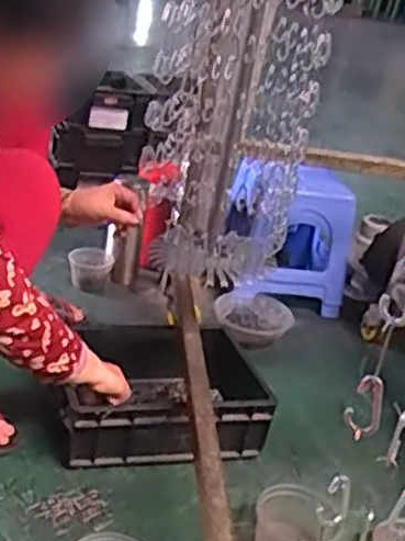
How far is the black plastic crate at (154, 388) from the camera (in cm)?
129.0
